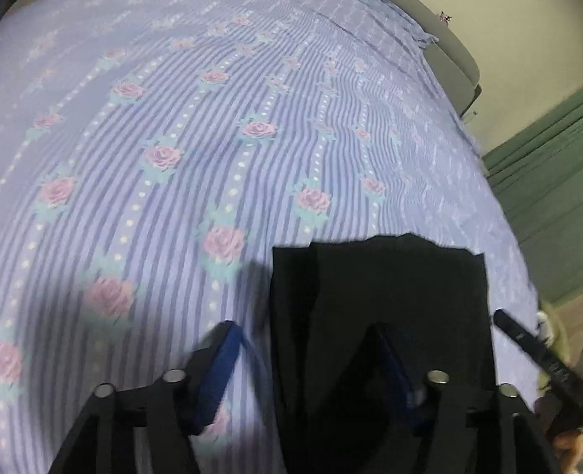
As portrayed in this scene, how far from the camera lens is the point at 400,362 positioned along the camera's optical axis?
0.238 ft

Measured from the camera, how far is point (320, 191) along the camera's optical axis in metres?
0.18

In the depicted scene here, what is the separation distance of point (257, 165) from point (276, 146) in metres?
0.03

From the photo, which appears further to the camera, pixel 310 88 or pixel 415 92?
pixel 415 92

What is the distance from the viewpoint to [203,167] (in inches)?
5.51

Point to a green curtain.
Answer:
(570, 177)

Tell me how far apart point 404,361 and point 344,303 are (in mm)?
43

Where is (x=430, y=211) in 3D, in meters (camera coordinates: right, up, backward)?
(0.160, 0.033, -0.269)

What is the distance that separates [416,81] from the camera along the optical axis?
81.7 centimetres

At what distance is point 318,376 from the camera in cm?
9.9

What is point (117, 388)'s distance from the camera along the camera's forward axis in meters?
0.07

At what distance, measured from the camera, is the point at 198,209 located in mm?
129

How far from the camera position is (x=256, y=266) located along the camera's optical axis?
0.13 meters

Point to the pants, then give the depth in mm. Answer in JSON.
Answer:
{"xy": [351, 311], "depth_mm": 112}

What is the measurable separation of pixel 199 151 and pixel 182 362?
115 millimetres

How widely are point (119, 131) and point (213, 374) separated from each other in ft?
0.47

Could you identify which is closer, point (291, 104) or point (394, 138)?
point (291, 104)

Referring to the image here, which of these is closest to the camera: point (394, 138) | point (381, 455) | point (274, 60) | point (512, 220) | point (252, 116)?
point (381, 455)

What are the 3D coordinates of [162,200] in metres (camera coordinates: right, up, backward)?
(-0.066, 0.020, -0.120)
